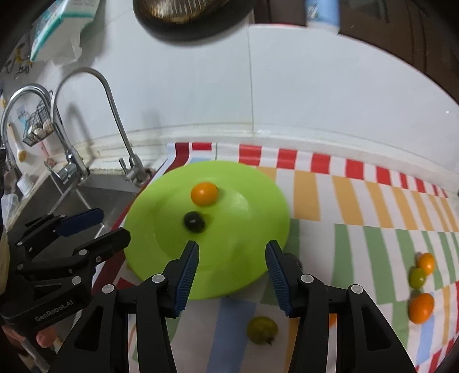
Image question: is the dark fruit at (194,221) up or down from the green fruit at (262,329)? up
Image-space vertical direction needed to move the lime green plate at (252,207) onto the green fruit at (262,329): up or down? down
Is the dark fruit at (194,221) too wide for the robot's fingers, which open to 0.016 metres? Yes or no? yes
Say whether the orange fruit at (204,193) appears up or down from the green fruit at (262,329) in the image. up
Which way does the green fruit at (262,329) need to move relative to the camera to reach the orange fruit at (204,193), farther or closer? farther
